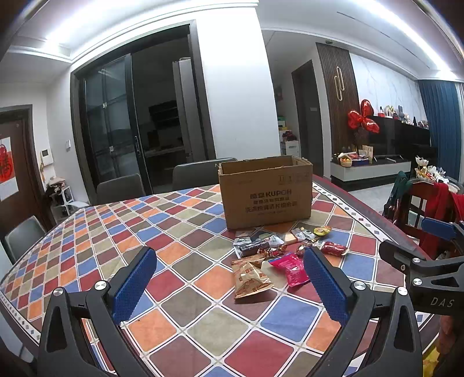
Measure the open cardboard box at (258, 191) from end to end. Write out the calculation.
True size: about 22.8 cm
Endpoints: (221, 197), (312, 183)
Size in the image = sqrt((312 - 221)^2 + (197 - 183)^2) = 92 px
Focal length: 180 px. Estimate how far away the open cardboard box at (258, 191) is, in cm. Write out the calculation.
Distance = focal length * true size / size in the image = 180 * 22.8 / 92 = 44.6 cm
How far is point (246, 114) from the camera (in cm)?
143.8
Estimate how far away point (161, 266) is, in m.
0.359
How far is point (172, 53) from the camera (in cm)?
252.3
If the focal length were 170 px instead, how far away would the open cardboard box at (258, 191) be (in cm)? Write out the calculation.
Distance = focal length * true size / size in the image = 170 * 22.8 / 92 = 42.1 cm
